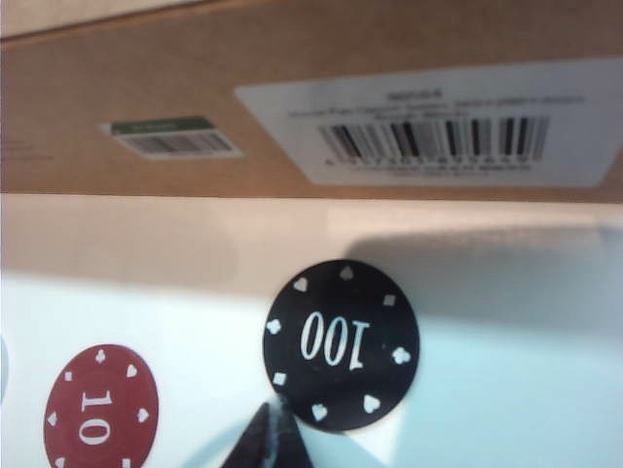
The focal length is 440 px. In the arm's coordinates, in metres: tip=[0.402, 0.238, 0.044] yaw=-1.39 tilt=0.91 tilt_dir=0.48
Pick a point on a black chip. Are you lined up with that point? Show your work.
Black chip: at (340, 342)
Where the gripper would land, going straight down: (299, 402)
Error right in the picture ≈ 0.010 m
Error up in the picture ≈ 0.013 m
Picture right, in the arm's axes = (cos(yaw), sin(yaw)) = (cos(-1.39), sin(-1.39)) = (0.180, -0.984)
Picture up, in the arm's axes = (-sin(yaw), cos(yaw)) = (0.984, 0.180)
Move = error right × picture right + error up × picture up = 0.010 × (0.180, -0.984) + 0.013 × (0.984, 0.180) = (0.015, -0.007) m
Goal = tip + move = (0.402, 0.238) + (0.015, -0.007) = (0.417, 0.231) m
Distance to move = √(0.015² + (-0.007)²) = 0.017 m
Lined up (within 0.02 m)? 0.017 < 0.02, so yes
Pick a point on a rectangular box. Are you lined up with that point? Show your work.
Rectangular box: at (311, 97)
Where the gripper would land, going straight down: (299, 402)
Error right in the picture ≈ 0.020 m
Error up in the picture ≈ 0.050 m
Picture right, in the arm's axes = (cos(yaw), sin(yaw)) = (cos(-1.39), sin(-1.39)) = (0.180, -0.984)
Picture up, in the arm's axes = (-sin(yaw), cos(yaw)) = (0.984, 0.180)
Move = error right × picture right + error up × picture up = 0.020 × (0.180, -0.984) + 0.050 × (0.984, 0.180) = (0.053, -0.011) m
Goal = tip + move = (0.402, 0.238) + (0.053, -0.011) = (0.455, 0.227) m
Distance to move = √(0.053² + (-0.011)²) = 0.054 m
Lined up (within 0.02 m)? 0.054 ≥ 0.02, so no
